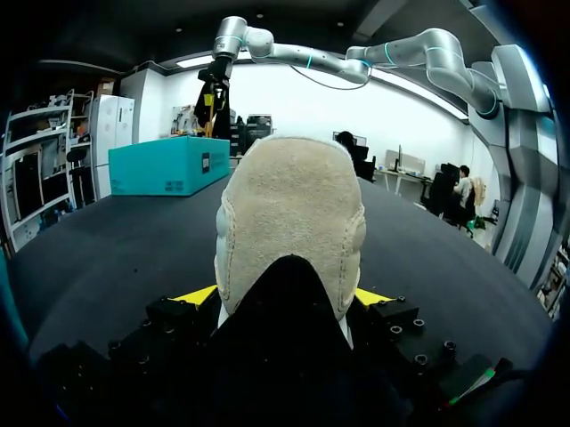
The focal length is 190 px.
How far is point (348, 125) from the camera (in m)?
2.81
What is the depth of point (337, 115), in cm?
275.2
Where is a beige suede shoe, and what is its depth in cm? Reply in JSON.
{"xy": [290, 222], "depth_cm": 6.9}
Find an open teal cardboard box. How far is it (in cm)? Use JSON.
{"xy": [169, 165], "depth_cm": 36.5}
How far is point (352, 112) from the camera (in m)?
2.72
